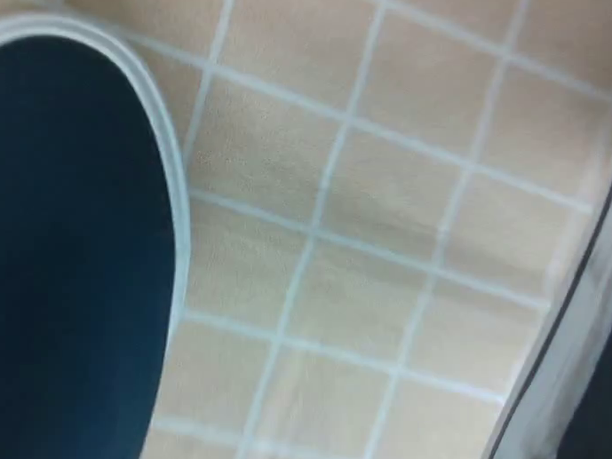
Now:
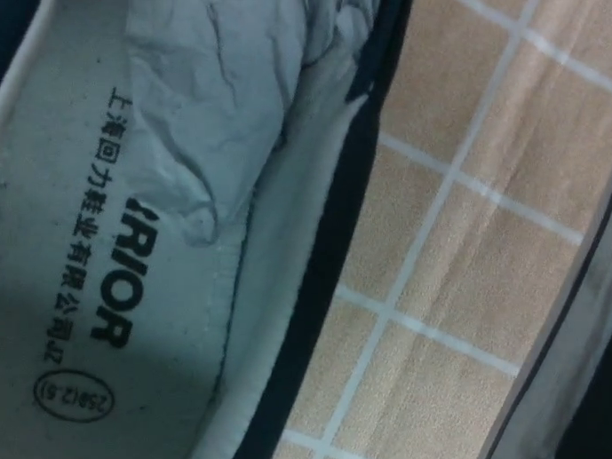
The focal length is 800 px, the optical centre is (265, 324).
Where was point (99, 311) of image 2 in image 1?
out of view
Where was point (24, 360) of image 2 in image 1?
out of view
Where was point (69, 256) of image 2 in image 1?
out of view
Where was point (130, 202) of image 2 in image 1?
out of view
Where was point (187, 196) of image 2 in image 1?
out of view
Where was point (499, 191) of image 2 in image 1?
out of view
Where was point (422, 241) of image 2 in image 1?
out of view
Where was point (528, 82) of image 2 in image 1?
out of view
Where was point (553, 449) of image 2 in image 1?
on the gripper
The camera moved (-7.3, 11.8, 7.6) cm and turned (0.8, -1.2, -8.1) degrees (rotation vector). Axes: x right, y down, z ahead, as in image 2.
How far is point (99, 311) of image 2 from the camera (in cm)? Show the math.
Same point in image 1: out of view, so can't triangulate
Estimated depth ≈ 16.7 cm
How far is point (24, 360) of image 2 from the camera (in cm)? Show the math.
Same point in image 1: out of view, so can't triangulate
Estimated depth ≈ 16.5 cm
